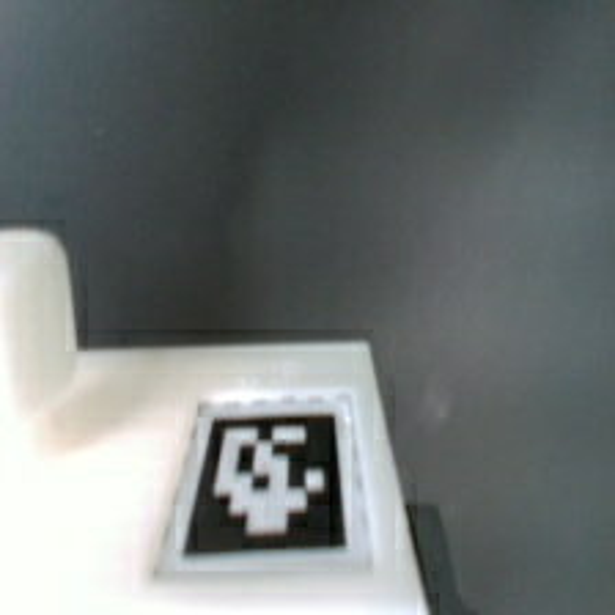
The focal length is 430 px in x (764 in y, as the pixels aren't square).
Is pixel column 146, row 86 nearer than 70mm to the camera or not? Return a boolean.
False

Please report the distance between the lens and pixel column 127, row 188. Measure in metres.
0.126m

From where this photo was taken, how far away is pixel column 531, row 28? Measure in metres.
0.126m

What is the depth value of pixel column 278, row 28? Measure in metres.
0.120m

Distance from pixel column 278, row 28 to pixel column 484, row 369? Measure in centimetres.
9.2cm

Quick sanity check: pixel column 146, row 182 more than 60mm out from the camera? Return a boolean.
True

